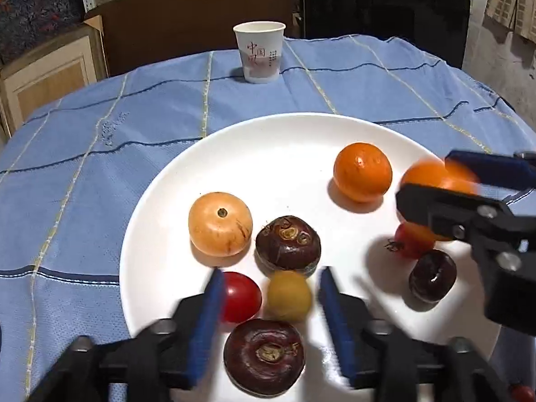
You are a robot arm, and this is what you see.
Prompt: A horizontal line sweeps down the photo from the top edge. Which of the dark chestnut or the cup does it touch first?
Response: the cup

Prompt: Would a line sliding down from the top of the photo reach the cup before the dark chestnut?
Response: yes

